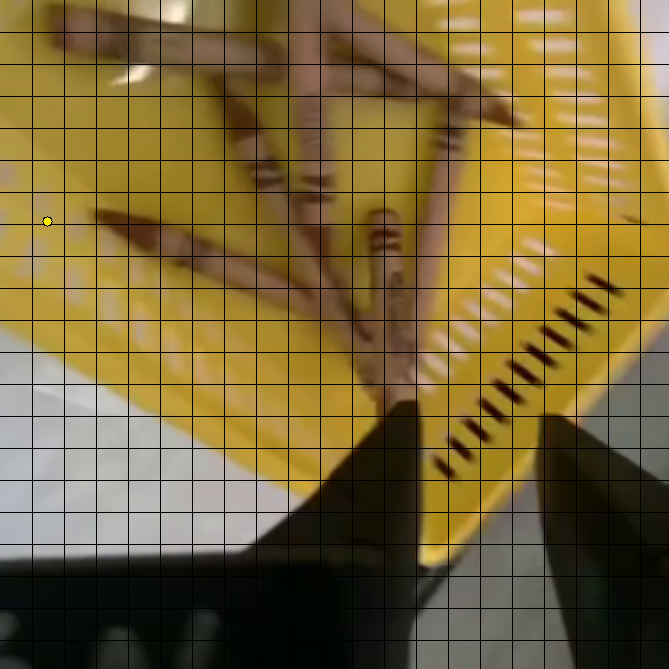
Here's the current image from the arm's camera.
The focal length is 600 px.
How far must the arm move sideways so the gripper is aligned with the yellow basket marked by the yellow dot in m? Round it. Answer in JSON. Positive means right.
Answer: {"right_m": -0.08}
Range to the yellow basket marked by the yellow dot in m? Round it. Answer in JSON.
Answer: {"answer_m": 0.12}
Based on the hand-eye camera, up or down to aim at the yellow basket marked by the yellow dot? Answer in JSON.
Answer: {"answer": "up"}
